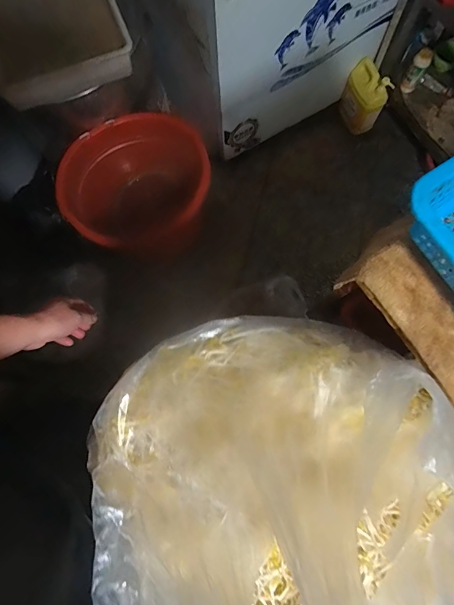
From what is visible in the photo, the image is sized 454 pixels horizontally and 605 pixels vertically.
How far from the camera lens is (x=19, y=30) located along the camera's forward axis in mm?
1038

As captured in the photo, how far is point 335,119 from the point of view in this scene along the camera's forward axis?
1.466 meters

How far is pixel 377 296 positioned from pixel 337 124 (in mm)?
1389

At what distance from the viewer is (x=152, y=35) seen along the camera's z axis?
1.047 meters

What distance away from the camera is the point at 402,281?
1.129 feet

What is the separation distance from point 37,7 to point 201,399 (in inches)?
50.00

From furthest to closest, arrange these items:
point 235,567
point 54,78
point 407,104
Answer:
point 407,104
point 54,78
point 235,567

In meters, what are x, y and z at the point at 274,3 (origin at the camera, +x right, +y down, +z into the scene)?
(0.126, -0.795, 0.929)

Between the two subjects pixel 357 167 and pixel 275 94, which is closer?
pixel 275 94

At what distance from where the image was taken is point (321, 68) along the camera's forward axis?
1239 mm

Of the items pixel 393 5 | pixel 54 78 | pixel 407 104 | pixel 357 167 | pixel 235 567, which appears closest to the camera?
pixel 235 567

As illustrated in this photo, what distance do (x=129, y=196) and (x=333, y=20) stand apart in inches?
34.30

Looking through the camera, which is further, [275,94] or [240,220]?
[240,220]

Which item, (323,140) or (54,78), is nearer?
(54,78)

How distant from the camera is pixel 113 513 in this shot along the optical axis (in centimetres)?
35.9

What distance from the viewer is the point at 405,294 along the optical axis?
0.341 meters

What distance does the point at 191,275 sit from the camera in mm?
1584

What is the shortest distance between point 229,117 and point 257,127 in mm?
175

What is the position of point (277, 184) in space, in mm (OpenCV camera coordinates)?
(211, -499, 1477)

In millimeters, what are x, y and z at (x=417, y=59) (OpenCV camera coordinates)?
(662, -846, 1215)

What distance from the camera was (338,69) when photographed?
128.9cm

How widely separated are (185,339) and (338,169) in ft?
4.433

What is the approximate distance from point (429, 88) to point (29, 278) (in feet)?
5.431
